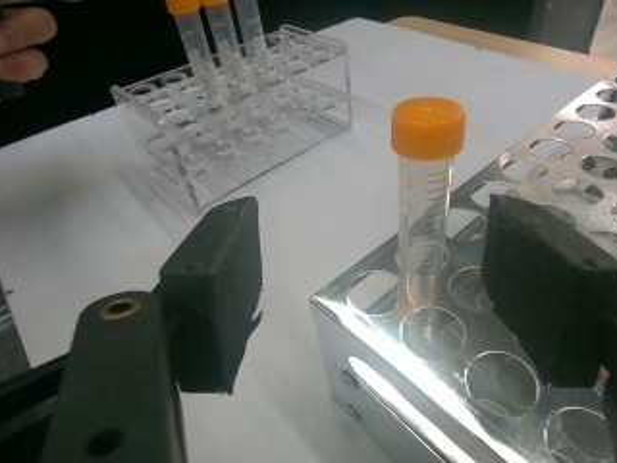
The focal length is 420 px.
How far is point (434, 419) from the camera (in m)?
0.120
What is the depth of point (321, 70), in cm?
46.3
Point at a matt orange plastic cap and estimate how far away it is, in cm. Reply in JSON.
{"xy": [429, 116], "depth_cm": 11.7}
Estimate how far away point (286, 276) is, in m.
0.248
